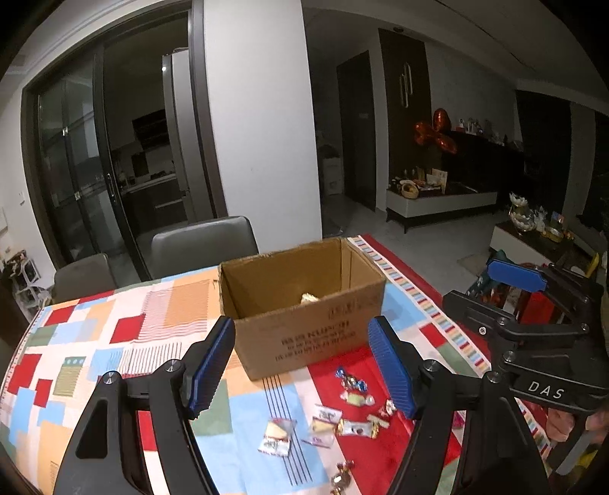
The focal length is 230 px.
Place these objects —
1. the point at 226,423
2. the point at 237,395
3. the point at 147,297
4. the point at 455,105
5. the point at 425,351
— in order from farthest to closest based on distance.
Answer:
the point at 455,105
the point at 147,297
the point at 425,351
the point at 237,395
the point at 226,423

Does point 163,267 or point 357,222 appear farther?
point 357,222

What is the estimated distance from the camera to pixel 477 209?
8.658ft

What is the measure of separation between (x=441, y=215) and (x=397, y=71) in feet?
5.92

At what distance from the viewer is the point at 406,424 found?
0.837 ft

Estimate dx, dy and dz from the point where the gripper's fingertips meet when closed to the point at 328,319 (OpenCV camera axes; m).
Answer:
(0.037, 0.050, 0.188)

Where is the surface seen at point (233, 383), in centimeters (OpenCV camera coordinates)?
(-11.7, 21.3, 35.0)

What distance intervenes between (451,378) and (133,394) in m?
0.12

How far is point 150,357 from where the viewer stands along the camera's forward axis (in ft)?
1.28

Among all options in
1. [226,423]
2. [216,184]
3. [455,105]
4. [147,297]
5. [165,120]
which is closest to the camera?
[226,423]

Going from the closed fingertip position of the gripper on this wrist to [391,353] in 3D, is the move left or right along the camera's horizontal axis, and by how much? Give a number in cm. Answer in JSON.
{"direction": "right", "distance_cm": 3.8}

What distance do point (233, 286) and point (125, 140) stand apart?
3.64 m

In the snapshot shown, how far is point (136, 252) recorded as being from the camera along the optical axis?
137.7 centimetres

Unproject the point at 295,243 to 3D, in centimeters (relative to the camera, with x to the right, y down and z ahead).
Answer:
(-4.6, -10.7, 161.5)

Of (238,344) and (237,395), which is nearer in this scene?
(238,344)

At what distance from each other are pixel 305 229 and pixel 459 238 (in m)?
1.81

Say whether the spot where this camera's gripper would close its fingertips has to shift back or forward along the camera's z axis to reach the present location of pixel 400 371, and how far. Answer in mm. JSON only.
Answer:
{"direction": "back", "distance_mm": 54}

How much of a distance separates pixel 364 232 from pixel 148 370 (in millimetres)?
2332

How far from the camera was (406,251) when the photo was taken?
2.02m

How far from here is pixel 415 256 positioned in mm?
1932

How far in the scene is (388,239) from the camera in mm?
2238

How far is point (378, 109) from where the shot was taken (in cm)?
213.7

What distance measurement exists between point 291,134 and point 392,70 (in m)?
1.69

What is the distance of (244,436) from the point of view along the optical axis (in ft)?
0.87

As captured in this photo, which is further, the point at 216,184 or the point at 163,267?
the point at 216,184

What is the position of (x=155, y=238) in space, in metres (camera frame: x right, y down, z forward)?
(-0.500, -0.072, 0.689)

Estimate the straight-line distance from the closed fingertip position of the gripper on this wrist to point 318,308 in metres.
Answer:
0.17
